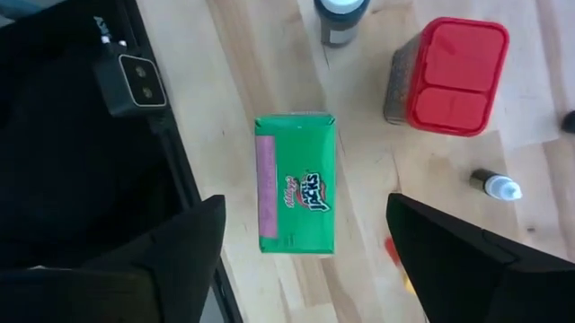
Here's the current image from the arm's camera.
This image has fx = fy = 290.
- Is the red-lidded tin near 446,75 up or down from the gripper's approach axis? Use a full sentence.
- In the gripper's frame, pointing straight at the red-lidded tin near 446,75 requires the gripper to move up.
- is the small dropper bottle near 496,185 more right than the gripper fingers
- Yes.
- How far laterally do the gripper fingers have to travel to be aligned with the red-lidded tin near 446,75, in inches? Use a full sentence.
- With respect to the gripper tips, the lateral displacement of the red-lidded tin near 446,75 is 3.3 in to the right.
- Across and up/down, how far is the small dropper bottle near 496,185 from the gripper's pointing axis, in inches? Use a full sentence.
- The sideways and vertical offset from the gripper's axis to the small dropper bottle near 496,185 is 5.9 in to the right and 1.5 in down.
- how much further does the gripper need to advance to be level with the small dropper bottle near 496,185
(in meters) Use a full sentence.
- In the pointing direction, the distance still to close between the jaws and the small dropper bottle near 496,185 is 0.104 m.
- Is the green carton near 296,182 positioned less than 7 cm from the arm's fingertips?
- Yes.
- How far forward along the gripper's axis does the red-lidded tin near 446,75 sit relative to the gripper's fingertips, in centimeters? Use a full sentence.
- The red-lidded tin near 446,75 lies ahead of the gripper tips, along the gripper axis, by 7.9 cm.
